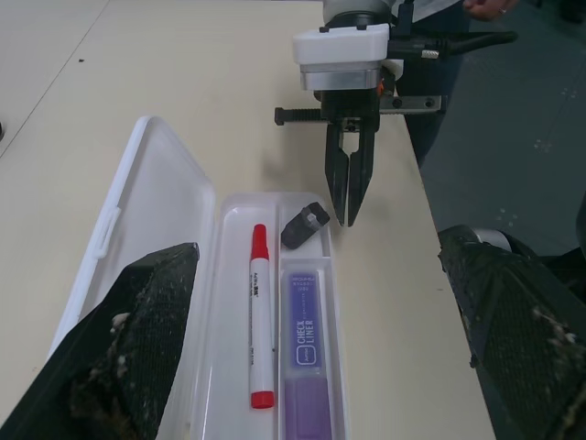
Please compute the straight-line distance between the point @ (305, 224) and the spot at pixel (83, 66). In mm, please. Answer: Around 366 millimeters
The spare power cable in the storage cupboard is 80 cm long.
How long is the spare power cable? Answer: 80 cm
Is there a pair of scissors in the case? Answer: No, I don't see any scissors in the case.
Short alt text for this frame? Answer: Robot gripper beside an open pencil case
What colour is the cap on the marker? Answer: The marker's cap is red.
